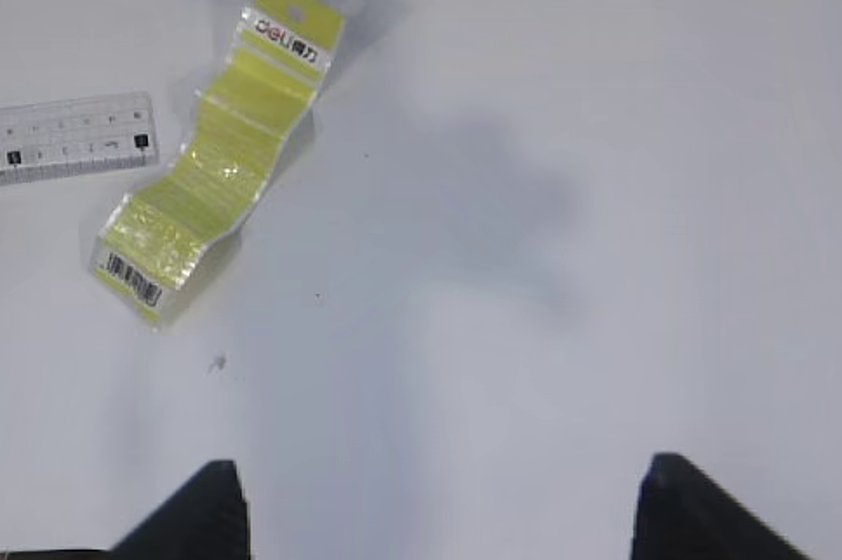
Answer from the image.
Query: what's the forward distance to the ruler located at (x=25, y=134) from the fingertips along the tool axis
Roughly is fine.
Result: 25 cm
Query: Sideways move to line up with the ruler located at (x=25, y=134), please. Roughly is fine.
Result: 16 cm to the left
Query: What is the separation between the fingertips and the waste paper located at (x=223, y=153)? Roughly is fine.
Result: 25 cm
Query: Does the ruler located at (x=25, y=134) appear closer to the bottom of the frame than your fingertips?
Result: no
